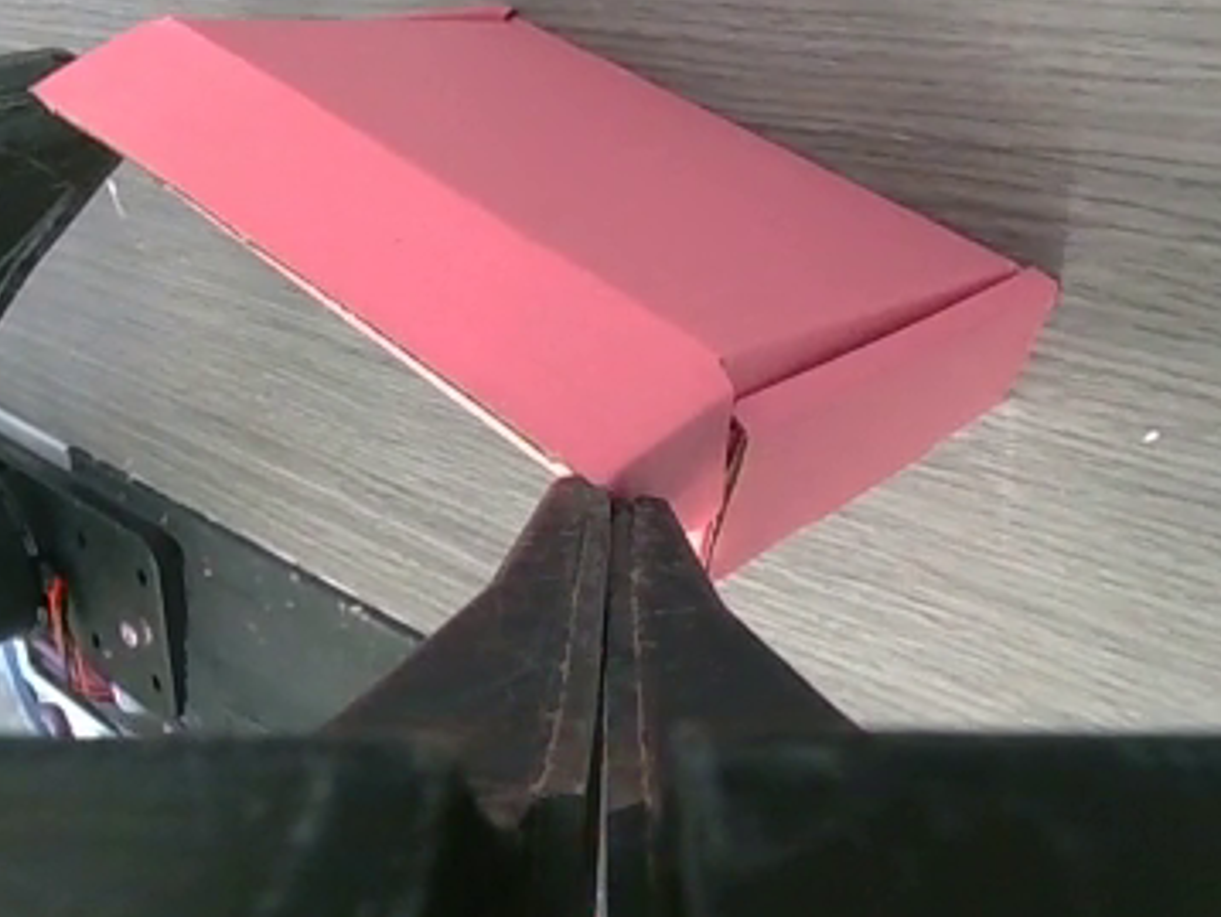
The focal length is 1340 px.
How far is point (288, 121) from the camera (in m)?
0.190
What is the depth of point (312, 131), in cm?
18.8
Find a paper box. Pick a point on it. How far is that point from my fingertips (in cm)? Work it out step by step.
Where the fingertips would meet: at (607, 521), depth ~ 14.9 cm
Paper box: at (714, 328), depth ~ 16.1 cm
Forward = object depth - fingertip depth = 16.1 - 14.9 = 1.2 cm
Right of the fingertips ~ 1.3 cm
Down from the fingertips ~ -2.2 cm
Distance = sqrt(forward**2 + right**2 + down**2) = sqrt(1.2**2 + 1.3**2 + (-2.2)**2) = 2.8 cm
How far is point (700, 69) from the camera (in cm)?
24.4
